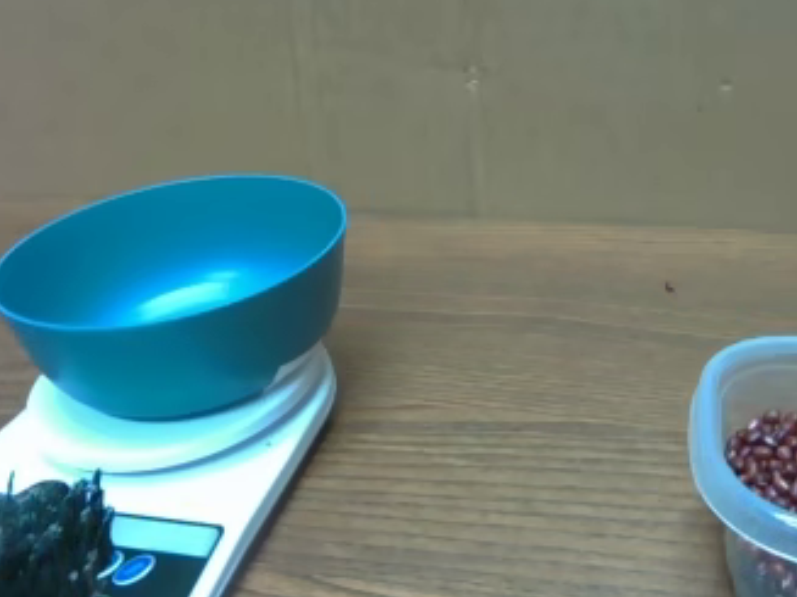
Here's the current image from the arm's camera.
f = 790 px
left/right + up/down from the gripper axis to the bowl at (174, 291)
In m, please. 0.187 metres left / 0.146 metres down
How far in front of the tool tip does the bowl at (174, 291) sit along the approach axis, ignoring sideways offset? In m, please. 0.325 metres
